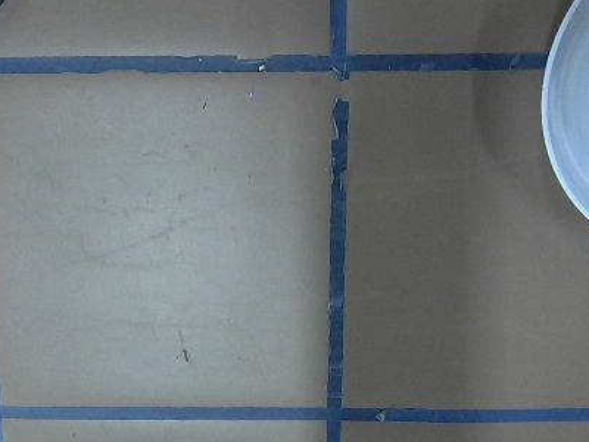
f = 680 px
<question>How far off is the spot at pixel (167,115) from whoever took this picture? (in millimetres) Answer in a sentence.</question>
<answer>The range from the camera to the spot at pixel (167,115) is 423 mm.</answer>
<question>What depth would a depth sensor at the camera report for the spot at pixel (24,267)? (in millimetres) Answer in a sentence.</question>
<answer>The spot at pixel (24,267) is at a depth of 447 mm.</answer>
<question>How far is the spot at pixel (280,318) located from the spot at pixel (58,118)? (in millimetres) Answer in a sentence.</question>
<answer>A string stretched from the spot at pixel (280,318) to the spot at pixel (58,118) would measure 193 mm.</answer>
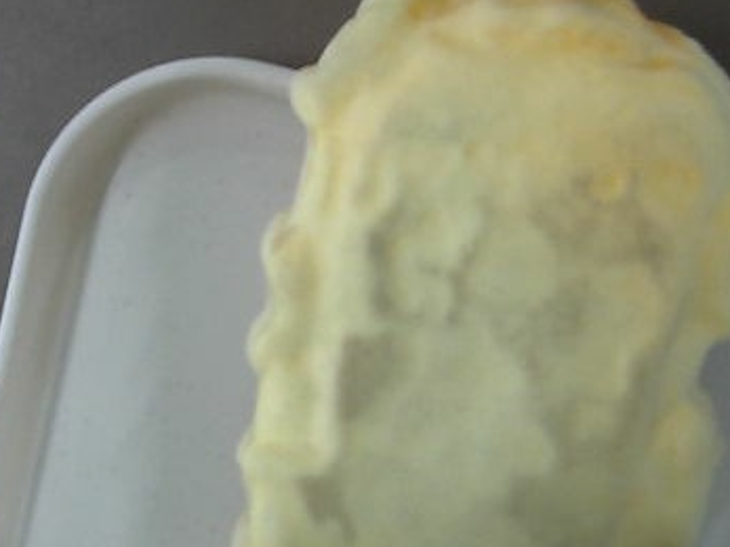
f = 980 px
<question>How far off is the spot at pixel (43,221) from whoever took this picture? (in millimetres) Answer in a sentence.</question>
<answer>The range from the camera to the spot at pixel (43,221) is 167 mm.</answer>
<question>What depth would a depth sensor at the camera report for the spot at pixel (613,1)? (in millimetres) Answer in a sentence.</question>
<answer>The spot at pixel (613,1) is at a depth of 132 mm.</answer>
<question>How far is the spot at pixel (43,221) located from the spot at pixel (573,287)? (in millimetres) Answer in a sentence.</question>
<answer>A string stretched from the spot at pixel (43,221) to the spot at pixel (573,287) would measure 92 mm.</answer>
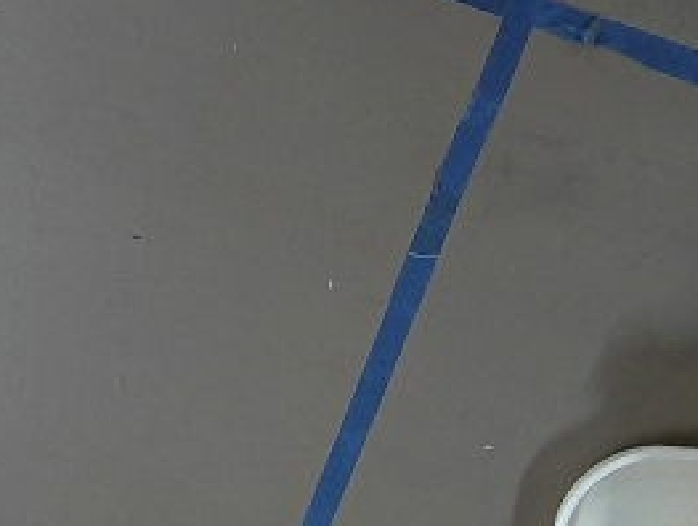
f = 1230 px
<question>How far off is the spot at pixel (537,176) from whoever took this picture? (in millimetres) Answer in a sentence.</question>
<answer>The range from the camera to the spot at pixel (537,176) is 417 mm.</answer>
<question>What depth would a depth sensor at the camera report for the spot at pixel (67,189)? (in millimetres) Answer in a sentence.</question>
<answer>The spot at pixel (67,189) is at a depth of 405 mm.</answer>
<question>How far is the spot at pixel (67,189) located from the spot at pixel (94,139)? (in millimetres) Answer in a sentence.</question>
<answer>A string stretched from the spot at pixel (67,189) to the spot at pixel (94,139) would measure 19 mm.</answer>
